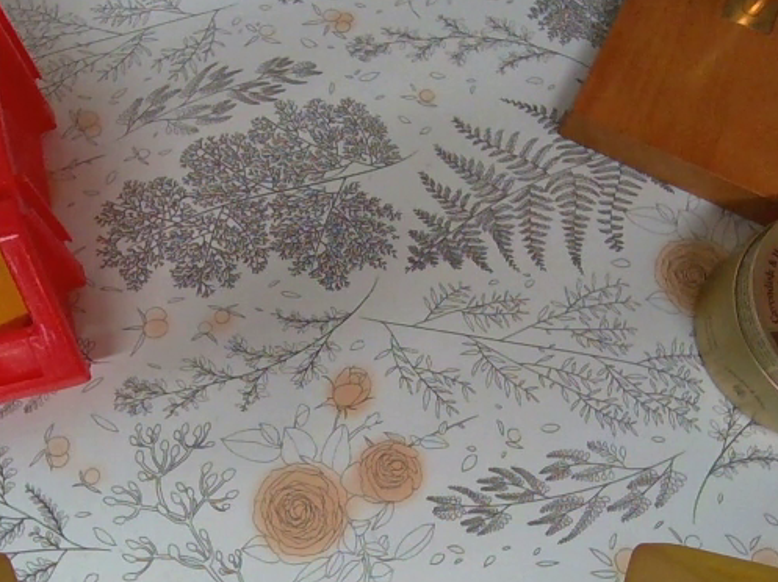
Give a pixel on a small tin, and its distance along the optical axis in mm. (x=766, y=326), 240 millimeters
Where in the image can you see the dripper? No dripper in view, so I can't say.
